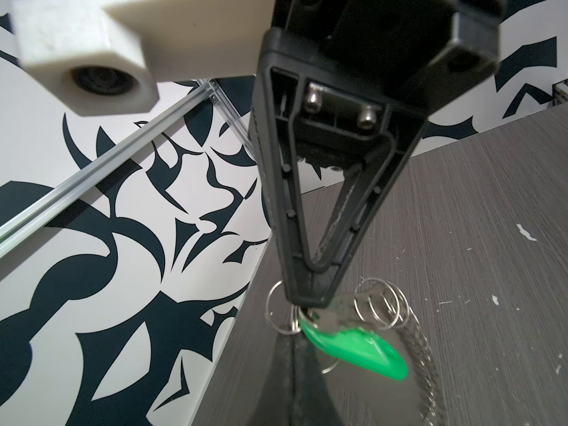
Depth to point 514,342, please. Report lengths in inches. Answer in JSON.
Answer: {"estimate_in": 10.6}
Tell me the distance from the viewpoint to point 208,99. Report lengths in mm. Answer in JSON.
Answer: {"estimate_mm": 721}
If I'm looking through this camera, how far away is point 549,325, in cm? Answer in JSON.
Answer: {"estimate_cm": 26.1}
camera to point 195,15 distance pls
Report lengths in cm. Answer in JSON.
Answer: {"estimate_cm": 8.0}
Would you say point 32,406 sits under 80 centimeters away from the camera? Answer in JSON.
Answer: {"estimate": true}
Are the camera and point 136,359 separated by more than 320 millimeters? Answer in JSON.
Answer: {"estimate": true}
